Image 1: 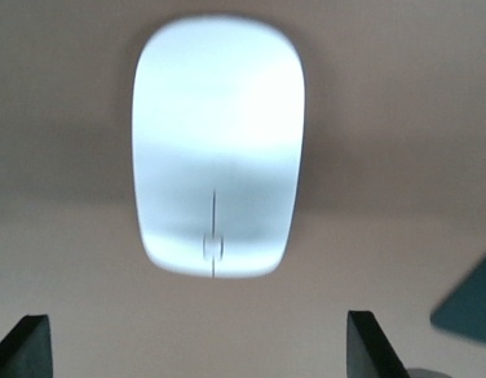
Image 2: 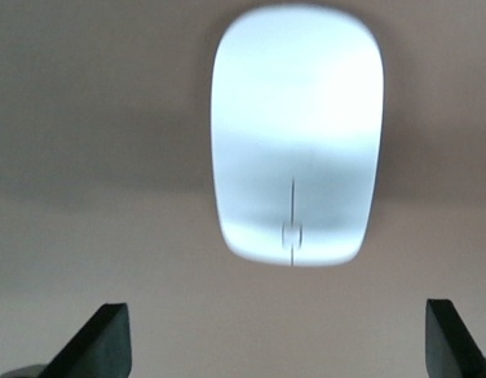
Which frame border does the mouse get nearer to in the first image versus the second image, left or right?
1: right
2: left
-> 2
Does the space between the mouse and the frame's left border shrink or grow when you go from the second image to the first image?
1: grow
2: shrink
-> 2
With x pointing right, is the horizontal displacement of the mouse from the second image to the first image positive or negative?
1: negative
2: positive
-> 1
